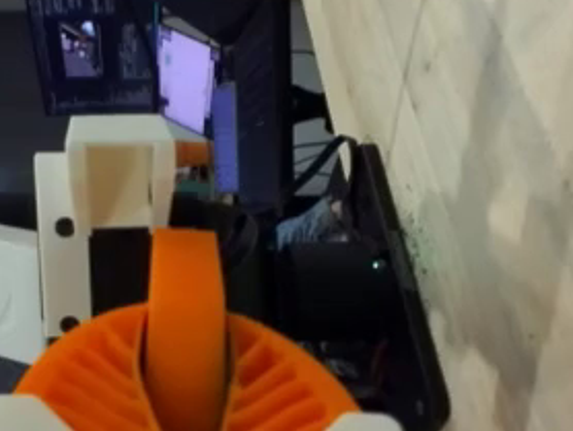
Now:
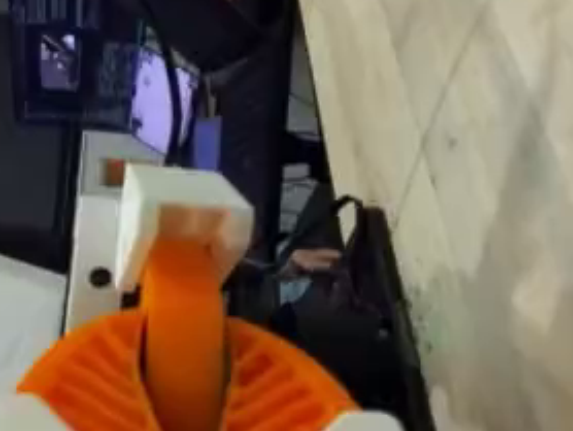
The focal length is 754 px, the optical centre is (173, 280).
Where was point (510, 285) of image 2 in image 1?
[486, 201]
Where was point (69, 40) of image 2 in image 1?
[87, 26]
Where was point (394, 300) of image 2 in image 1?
[390, 230]
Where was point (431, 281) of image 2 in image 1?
[421, 207]
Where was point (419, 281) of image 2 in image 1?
[411, 208]
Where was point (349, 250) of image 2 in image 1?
[348, 188]
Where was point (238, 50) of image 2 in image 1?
[243, 14]
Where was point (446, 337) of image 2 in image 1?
[437, 260]
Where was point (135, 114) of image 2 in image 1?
[161, 94]
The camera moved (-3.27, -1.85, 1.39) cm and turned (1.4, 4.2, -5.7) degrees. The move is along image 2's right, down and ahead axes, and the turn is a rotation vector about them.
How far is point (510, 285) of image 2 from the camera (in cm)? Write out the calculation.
Match in image 1: (486, 201)
Lens distortion: small
Without the rotation = (486, 201) rotated by (-1.4, -4.2, 5.7) degrees = (428, 249)
Parallax in x = 428 − 510 = -82 px
Pixels from centre = 428 − 173 = 255 px
Depth = (focal length × move right − pixels from centre × move ahead) ÷ parallax = (754 × (-3.27) − 255 × 1.39) ÷ (-82) = (-2465.58 − 354.45) ÷ (-82) = -2820.03 ÷ (-82) = 34.4 cm
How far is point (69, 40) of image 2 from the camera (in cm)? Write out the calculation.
Match in image 1: (87, 26)
Lens distortion: small
Without the rotation = (87, 26) rotated by (-1.4, -4.2, 5.7) degrees = (56, 34)
Parallax in x = 56 − 69 = -13 px
Pixels from centre = 56 − 173 = -117 px
Depth = (focal length × move right − pixels from centre × move ahead) ÷ parallax = (754 × (-3.27) − (-117) × 1.39) ÷ (-13) = (-2465.58 − (-162.63)) ÷ (-13) = -2302.95 ÷ (-13) = 177.1 cm
